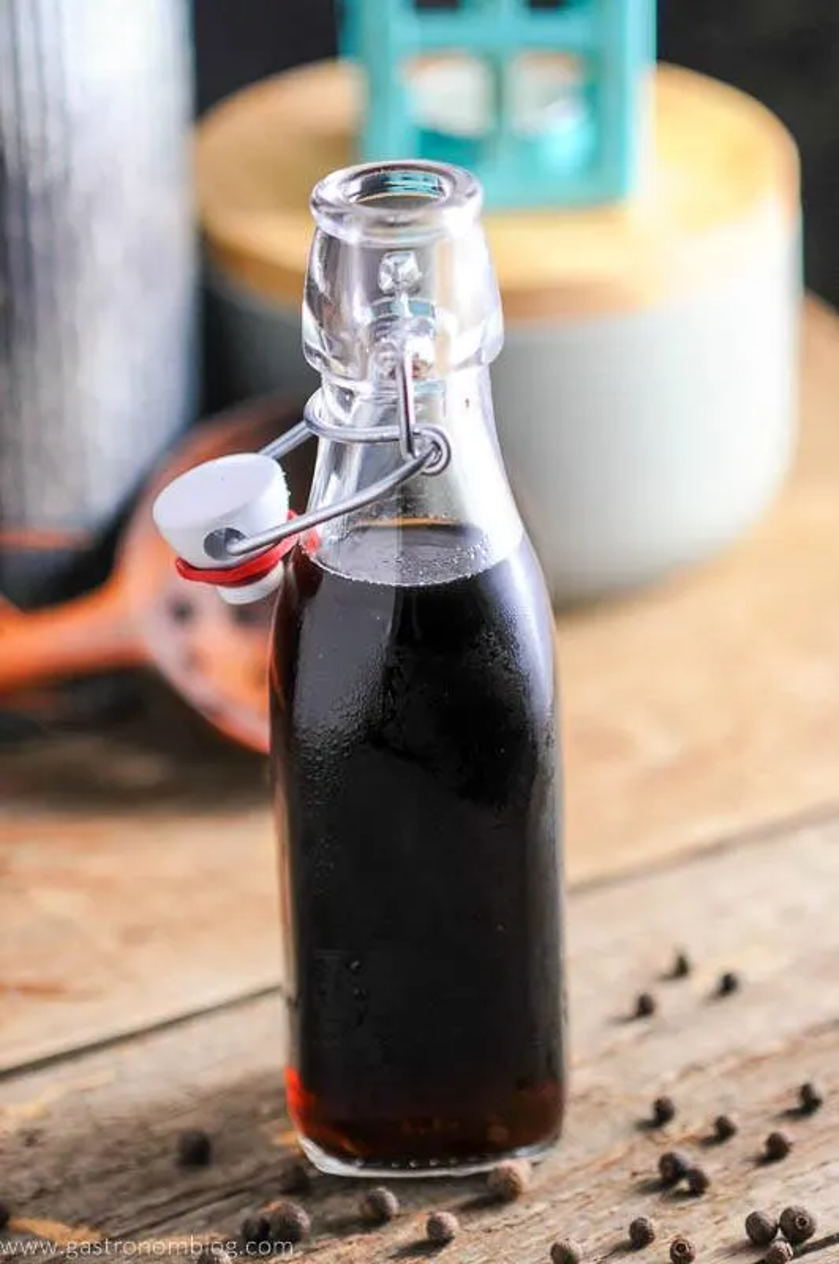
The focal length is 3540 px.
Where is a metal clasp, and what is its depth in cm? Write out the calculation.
Location: (312, 427)
Endpoints: (217, 553), (416, 421)
Span in pixels = sqrt((416 - 217)^2 + (553 - 421)^2) = 239 px
Real span ≈ 4.5 cm
Depth = focal length * real span / span in pixels = 3540 * 4.5 / 239 = 66.7 cm
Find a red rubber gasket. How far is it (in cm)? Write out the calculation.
Location: (242, 568)
Endpoints: (182, 579), (299, 537)
Span in pixels = sqrt((299 - 182)^2 + (579 - 537)^2) = 124 px
Real span ≈ 2.4 cm
Depth = focal length * real span / span in pixels = 3540 * 2.4 / 124 = 68.5 cm
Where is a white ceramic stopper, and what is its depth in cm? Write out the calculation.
Location: (223, 514)
Endpoints: (196, 566), (256, 452)
Span in pixels = sqrt((256 - 196)^2 + (566 - 452)^2) = 129 px
Real span ≈ 2.4 cm
Depth = focal length * real span / span in pixels = 3540 * 2.4 / 129 = 65.9 cm
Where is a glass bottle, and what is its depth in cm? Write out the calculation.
Location: (413, 716)
Endpoints: (397, 163), (428, 1166)
Span in pixels = sqrt((428 - 397)^2 + (1166 - 163)^2) = 1003 px
Real span ≈ 19.7 cm
Depth = focal length * real span / span in pixels = 3540 * 19.7 / 1003 = 69.5 cm
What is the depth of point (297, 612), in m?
0.695
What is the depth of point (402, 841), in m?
0.699
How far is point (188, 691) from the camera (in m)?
0.902
